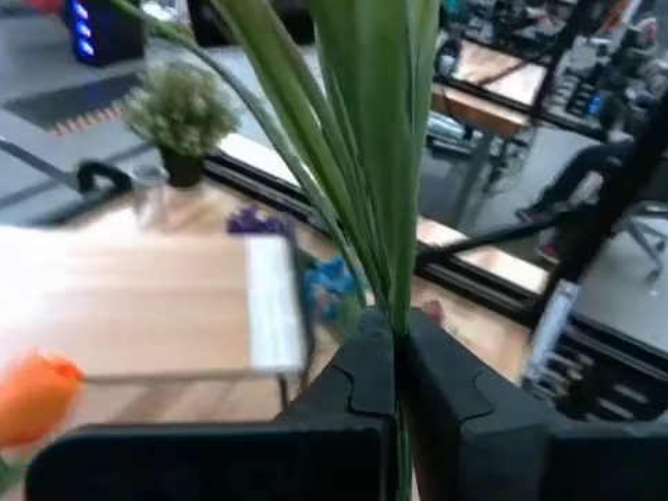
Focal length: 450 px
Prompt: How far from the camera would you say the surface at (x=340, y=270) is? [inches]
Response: It's 25.3 in away.

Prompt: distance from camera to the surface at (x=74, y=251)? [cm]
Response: That's 48.6 cm.

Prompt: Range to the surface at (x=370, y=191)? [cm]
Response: The surface at (x=370, y=191) sits about 9.9 cm away.

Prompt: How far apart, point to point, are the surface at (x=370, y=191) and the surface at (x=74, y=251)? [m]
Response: Roughly 0.478 m.

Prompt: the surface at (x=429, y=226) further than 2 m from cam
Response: no

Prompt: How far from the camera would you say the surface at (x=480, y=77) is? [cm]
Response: 169.4 cm or so.

